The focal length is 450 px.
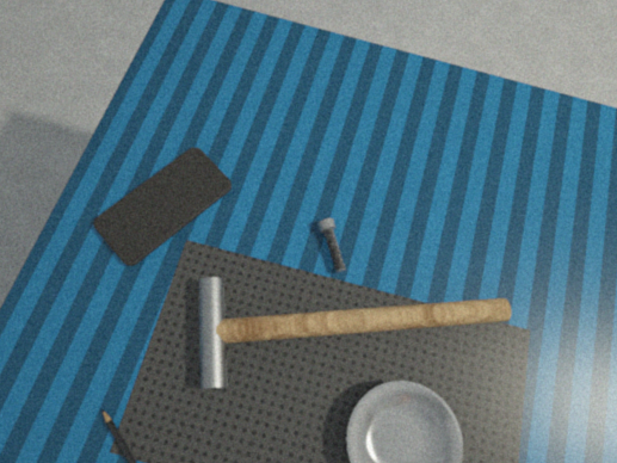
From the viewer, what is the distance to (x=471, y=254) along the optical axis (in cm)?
52.0

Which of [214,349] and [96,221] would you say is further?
[96,221]

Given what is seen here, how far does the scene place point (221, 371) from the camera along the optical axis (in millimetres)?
437

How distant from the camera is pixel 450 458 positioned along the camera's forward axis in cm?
42.9

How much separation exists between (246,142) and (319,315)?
0.233 m

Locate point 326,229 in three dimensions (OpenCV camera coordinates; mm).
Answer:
(20, -2, 505)

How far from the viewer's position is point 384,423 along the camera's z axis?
1.470 feet

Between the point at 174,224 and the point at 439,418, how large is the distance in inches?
13.56

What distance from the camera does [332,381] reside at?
1.517ft

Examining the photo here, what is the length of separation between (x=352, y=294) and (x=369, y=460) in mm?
165

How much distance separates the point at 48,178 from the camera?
1.174 m

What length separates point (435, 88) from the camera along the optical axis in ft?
1.957

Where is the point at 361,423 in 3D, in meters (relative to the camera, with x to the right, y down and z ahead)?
(0.051, 0.188, 0.440)

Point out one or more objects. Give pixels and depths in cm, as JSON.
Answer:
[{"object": "bowl", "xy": [405, 444], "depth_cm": 44.2}, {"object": "hammer", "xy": [320, 323], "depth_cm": 45.7}, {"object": "bolt", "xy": [332, 242], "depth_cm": 50.1}]

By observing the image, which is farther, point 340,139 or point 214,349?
point 340,139

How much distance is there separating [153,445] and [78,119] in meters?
1.081

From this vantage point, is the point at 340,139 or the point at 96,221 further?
the point at 340,139

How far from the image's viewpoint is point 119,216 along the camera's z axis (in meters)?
0.502
